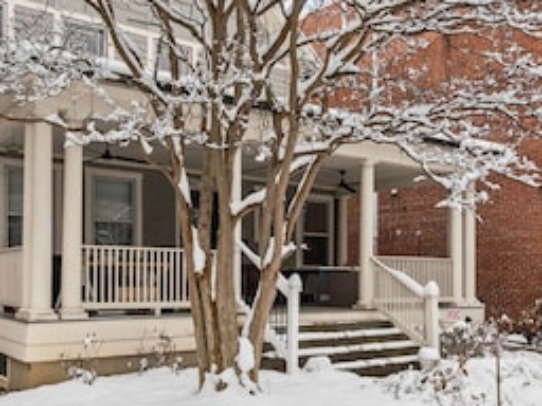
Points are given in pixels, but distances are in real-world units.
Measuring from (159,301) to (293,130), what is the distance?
3308 millimetres

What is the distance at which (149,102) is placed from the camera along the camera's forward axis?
24.5 feet

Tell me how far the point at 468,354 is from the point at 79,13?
8438mm

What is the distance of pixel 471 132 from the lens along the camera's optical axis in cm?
789

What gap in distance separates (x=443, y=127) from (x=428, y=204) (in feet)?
32.0

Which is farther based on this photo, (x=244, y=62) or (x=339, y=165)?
(x=339, y=165)

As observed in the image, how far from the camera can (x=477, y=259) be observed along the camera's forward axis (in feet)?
54.5

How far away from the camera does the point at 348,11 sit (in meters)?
7.38

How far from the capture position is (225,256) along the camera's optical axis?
23.8 ft

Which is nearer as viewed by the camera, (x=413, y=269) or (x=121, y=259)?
(x=121, y=259)

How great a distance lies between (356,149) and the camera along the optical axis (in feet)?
36.4

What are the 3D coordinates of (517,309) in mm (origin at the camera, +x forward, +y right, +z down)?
(15865, 5289, 2297)

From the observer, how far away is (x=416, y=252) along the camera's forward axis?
56.8 ft

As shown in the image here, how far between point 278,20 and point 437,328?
6010 mm

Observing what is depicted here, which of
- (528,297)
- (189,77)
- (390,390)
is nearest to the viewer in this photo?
(189,77)

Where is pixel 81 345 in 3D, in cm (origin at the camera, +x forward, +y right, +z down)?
(828, -216, 163)

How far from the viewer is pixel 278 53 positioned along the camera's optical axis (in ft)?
23.8

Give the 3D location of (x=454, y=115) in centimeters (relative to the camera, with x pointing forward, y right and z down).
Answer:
(749, 186, -89)

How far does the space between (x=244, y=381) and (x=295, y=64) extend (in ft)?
10.3

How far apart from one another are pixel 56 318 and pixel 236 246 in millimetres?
2275

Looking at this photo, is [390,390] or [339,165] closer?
[390,390]

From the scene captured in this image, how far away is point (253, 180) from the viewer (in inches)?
561

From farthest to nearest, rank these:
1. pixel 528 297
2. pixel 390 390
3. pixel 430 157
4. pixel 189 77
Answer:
pixel 528 297 → pixel 430 157 → pixel 390 390 → pixel 189 77
